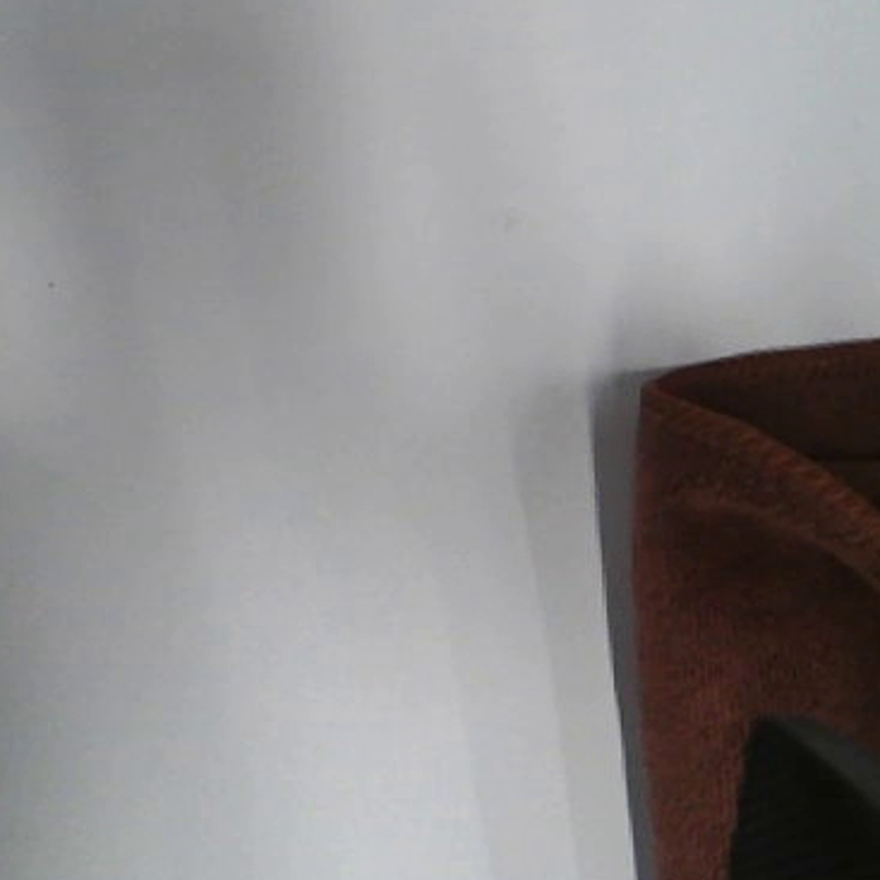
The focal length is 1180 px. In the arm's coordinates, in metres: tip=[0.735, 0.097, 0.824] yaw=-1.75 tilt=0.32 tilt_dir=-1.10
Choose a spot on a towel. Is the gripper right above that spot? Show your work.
Towel: pixel (878, 531)
Going straight down, the gripper lands at: (202, 585)
Gap right in the picture ≈ 0.122 m
Gap up in the picture ≈ 0.010 m
Picture right, in the arm's axes = (cos(yaw), sin(yaw)) = (cos(-1.75), sin(-1.75)) = (-0.178, -0.984)
Picture up, in the arm's axes = (-sin(yaw), cos(yaw)) = (0.984, -0.178)
Move = gap right · picture right + gap up · picture up = 0.122 · (-0.178, -0.984) + 0.010 · (0.984, -0.178) = (-0.012, -0.122) m
Goal = tip + move = (0.735, 0.097) + (-0.012, -0.122) = (0.723, -0.025) m
Distance to move = √((-0.012)² + (-0.122)²) = 0.123 m
Lined up (within 0.02 m)? 0.123 ≥ 0.02, so no
